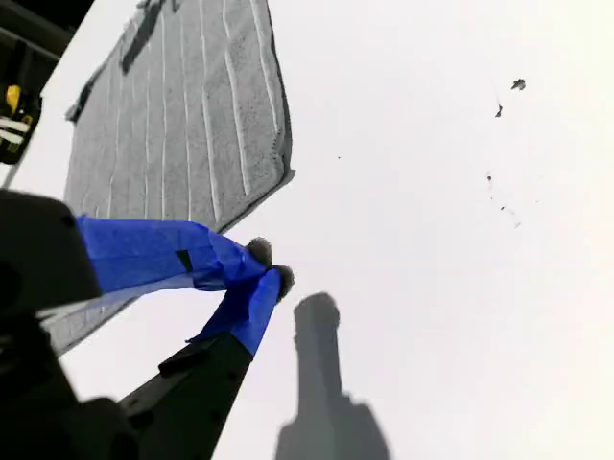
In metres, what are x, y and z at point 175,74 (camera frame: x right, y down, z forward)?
(-0.101, -0.116, 0.326)

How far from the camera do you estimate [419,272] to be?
0.137 meters

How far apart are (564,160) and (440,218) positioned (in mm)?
37

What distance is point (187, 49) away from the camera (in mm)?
322

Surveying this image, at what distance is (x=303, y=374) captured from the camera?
0.159 metres

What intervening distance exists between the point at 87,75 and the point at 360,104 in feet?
1.647

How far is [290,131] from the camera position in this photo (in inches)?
8.07

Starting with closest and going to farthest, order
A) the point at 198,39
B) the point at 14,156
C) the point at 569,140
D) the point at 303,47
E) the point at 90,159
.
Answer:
the point at 569,140, the point at 303,47, the point at 198,39, the point at 90,159, the point at 14,156

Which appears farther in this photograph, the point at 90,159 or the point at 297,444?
the point at 90,159

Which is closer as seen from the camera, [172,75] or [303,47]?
[303,47]

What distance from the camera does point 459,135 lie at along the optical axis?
5.55 inches

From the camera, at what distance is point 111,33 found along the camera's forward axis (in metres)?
0.516

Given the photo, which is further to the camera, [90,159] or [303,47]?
[90,159]

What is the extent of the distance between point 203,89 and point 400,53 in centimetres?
15.6

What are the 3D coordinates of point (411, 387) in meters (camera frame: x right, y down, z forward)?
(0.030, 0.047, 0.129)

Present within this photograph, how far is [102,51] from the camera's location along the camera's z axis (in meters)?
0.528

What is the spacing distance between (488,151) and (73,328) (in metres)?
0.317

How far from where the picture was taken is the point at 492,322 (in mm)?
118

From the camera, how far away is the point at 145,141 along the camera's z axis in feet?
1.085

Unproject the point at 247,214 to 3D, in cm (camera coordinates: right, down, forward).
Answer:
(-3.0, -0.7, 20.9)

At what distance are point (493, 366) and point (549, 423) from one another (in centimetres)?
1.7

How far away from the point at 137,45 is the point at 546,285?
16.86 inches

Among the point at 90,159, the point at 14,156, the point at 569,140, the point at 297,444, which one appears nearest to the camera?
the point at 569,140
